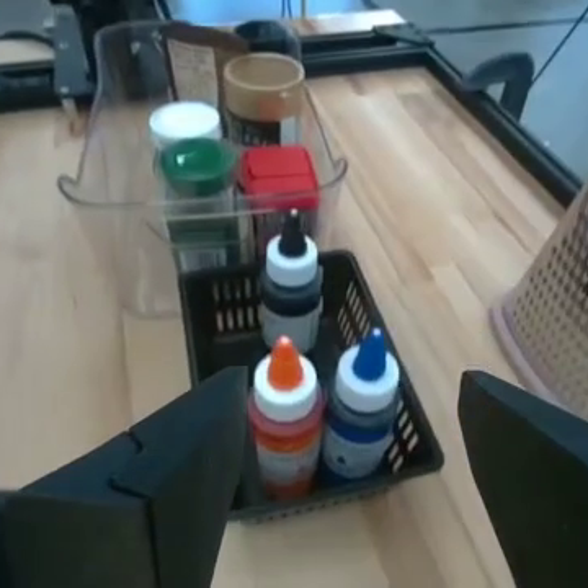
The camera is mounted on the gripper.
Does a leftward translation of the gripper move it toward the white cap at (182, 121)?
Yes

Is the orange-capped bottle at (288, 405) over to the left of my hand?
Yes

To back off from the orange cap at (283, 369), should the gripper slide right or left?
right

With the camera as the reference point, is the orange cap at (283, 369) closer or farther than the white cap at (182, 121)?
closer

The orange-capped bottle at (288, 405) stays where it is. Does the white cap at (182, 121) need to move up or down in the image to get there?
down

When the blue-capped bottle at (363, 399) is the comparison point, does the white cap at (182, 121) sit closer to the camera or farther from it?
farther

